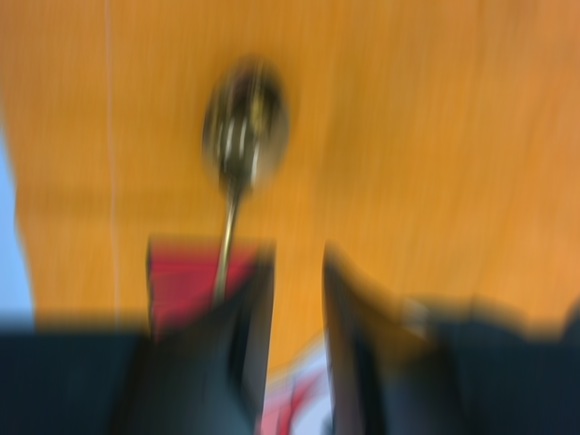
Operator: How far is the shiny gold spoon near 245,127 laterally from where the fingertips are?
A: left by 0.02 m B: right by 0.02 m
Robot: A: left by 0.02 m
